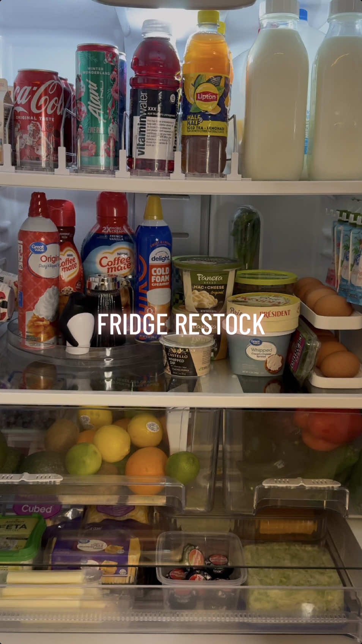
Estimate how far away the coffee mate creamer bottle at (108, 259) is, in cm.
126.9
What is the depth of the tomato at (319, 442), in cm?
113.6
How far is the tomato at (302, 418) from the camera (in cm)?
111.8
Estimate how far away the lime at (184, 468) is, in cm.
114.4
